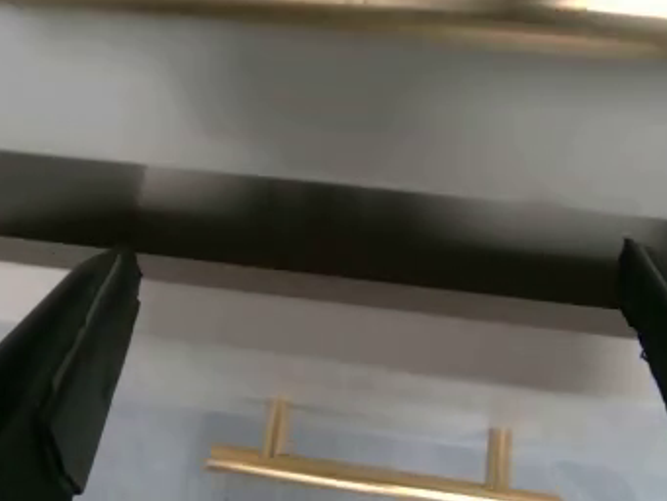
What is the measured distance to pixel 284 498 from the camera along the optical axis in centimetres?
66.8

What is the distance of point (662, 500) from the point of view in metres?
0.642

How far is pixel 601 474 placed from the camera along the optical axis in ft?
2.129

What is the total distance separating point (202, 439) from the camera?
69.3cm

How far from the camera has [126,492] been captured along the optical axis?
683mm

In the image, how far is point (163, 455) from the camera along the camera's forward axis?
692 millimetres

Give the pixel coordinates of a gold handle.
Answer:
(386, 484)

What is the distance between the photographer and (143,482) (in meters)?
0.685
